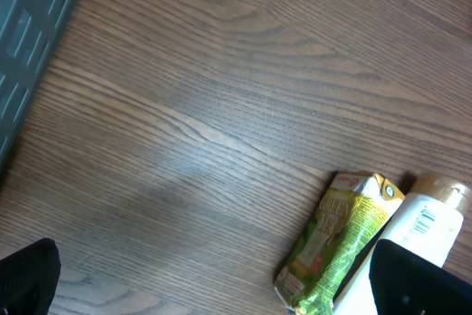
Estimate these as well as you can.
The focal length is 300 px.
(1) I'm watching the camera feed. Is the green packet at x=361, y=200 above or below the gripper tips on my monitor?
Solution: above
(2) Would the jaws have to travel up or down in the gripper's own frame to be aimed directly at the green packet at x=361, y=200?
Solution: down
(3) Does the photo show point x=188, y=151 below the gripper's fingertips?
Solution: no
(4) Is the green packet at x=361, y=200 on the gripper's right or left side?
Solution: right
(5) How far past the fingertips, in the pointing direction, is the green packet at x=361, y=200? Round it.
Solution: 0.13 meters
